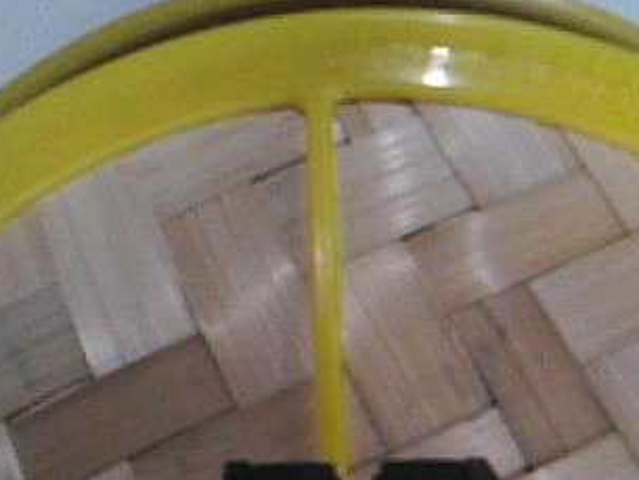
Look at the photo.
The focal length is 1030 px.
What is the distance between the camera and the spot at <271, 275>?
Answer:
Estimated at 15.0 cm.
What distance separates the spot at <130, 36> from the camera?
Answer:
Somewhere near 16.9 cm.
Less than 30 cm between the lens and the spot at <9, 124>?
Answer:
Yes.
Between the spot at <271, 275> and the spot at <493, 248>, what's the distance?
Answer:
They're about 3.3 cm apart.
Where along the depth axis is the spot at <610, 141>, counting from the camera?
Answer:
Maybe 15.2 cm.
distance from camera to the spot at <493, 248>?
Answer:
That's 14.9 cm.
